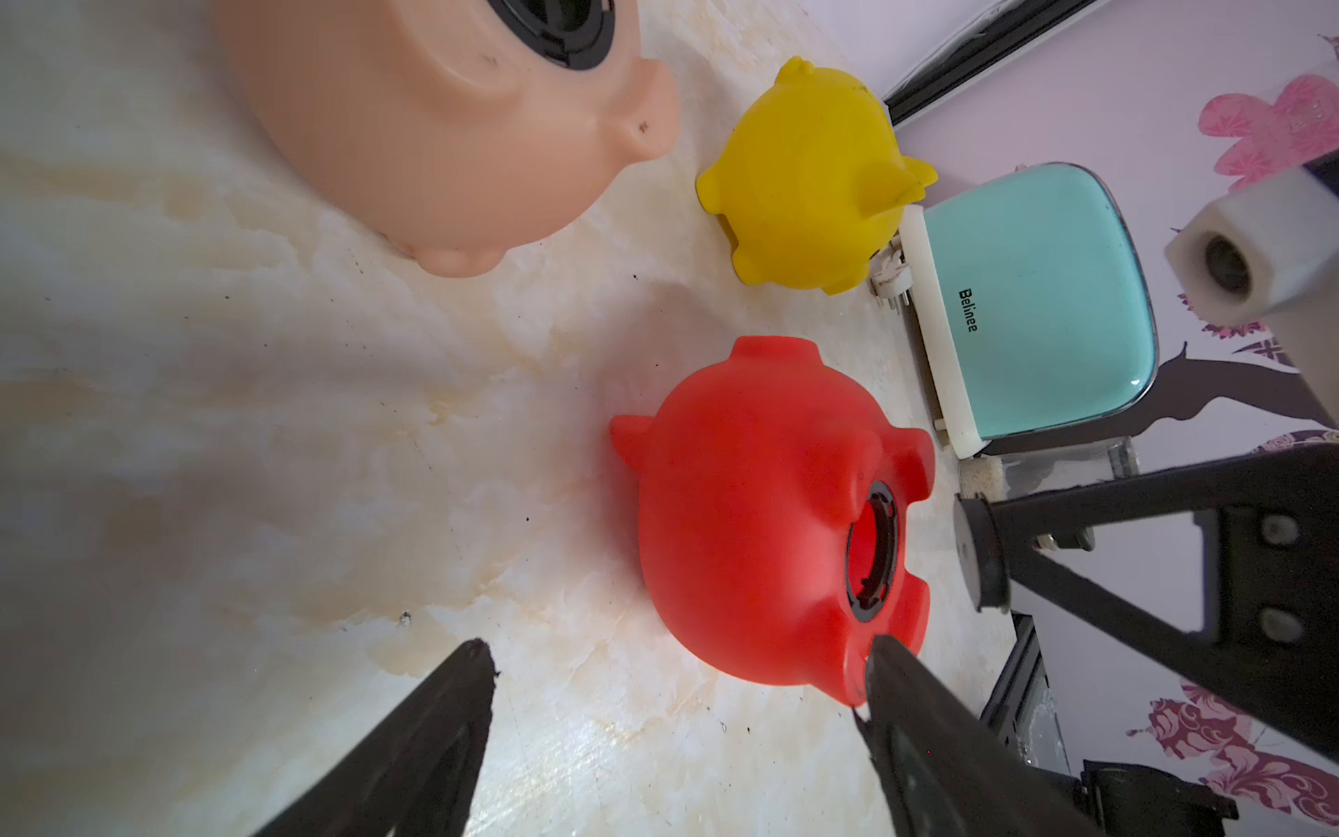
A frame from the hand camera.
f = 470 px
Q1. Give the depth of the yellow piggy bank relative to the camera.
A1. 25.2 centimetres

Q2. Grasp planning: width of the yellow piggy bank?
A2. 10.8 centimetres

